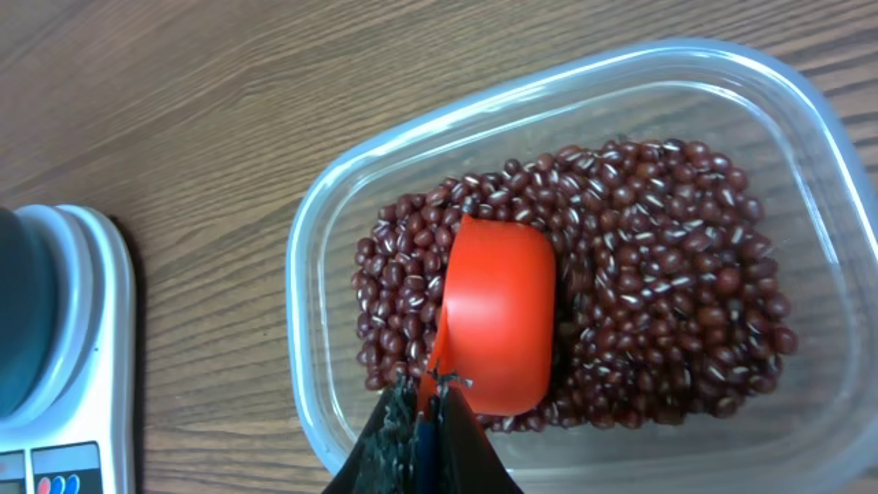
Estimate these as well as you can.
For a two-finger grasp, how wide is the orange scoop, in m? 0.032 m
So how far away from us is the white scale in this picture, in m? 0.266 m
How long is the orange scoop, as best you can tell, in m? 0.056 m
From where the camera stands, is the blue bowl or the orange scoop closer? The orange scoop
